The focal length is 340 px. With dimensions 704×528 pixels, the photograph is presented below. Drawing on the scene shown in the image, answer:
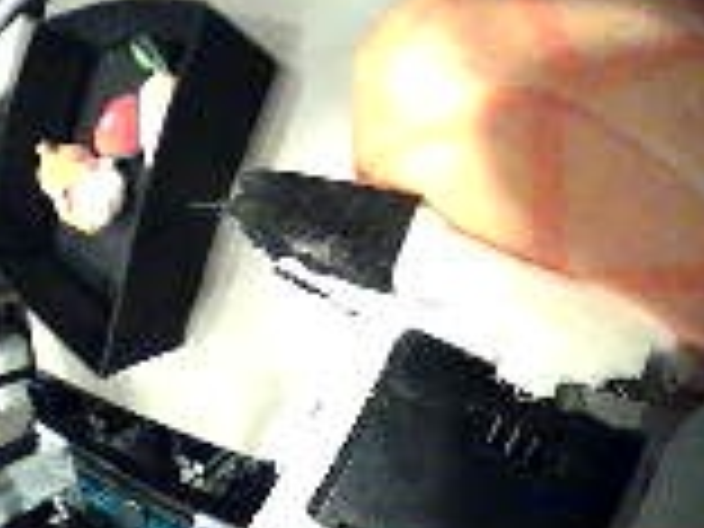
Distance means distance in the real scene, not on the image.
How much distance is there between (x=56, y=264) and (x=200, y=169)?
39.5 centimetres

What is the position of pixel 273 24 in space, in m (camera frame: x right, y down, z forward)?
(-0.081, -0.300, 0.374)

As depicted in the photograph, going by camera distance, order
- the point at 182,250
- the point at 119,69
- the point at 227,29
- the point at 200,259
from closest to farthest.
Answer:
1. the point at 227,29
2. the point at 182,250
3. the point at 200,259
4. the point at 119,69

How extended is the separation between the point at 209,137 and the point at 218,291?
189 millimetres

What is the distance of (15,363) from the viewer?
1.38m

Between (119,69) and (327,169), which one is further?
(119,69)

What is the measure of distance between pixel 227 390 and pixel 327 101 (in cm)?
37.5

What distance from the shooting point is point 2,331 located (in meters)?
1.42

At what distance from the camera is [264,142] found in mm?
383

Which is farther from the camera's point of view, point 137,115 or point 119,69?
point 119,69

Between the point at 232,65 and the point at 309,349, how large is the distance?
31.1 centimetres

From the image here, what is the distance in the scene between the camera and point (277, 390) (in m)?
0.39

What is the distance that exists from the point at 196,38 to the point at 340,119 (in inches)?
6.56

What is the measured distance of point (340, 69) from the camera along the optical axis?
358 millimetres

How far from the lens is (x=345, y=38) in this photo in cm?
35.5

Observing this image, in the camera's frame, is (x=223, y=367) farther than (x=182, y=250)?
Yes

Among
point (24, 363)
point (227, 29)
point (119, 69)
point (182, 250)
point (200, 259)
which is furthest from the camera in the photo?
point (24, 363)

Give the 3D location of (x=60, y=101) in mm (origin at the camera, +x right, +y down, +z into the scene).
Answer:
(-448, -295, 405)

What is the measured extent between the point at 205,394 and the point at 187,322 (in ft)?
0.35

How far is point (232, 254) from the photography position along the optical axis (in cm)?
40.0

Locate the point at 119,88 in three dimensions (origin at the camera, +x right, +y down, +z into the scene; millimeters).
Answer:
(-341, -296, 429)

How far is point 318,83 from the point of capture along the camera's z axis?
36.5 cm

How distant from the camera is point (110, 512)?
41.1 centimetres
